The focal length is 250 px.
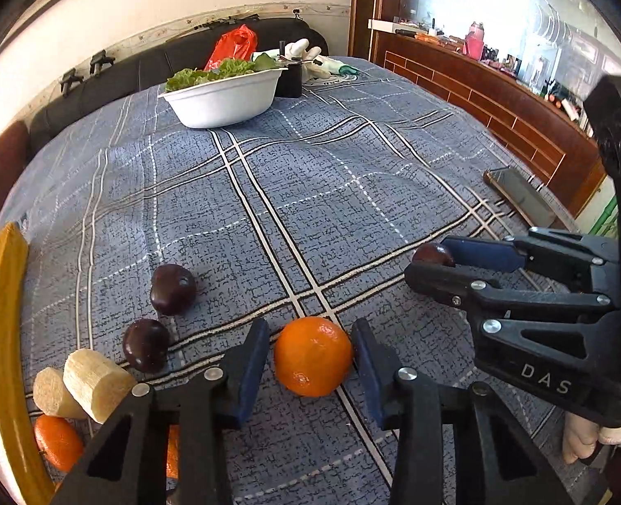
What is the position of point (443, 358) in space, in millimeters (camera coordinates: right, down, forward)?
(72, 57, 115)

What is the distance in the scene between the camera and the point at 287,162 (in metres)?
0.204

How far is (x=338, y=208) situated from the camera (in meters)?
0.179

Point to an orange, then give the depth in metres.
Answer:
[313,356], 0.097 metres

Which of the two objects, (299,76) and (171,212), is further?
(299,76)

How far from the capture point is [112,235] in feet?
0.527

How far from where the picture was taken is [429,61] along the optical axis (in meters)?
0.725

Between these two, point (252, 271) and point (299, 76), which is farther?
point (299, 76)

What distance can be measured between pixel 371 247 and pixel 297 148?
4.61 inches

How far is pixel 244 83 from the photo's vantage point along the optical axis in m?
0.196

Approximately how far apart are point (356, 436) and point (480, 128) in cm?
37.3

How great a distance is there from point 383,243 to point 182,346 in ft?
0.449

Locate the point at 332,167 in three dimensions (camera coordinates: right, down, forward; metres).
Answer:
(0.018, -0.070, 0.199)

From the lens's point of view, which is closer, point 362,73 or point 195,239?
point 195,239

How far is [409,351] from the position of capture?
0.119 m

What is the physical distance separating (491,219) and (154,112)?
479mm

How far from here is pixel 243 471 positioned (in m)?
0.081

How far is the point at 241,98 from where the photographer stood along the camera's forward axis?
0.689ft
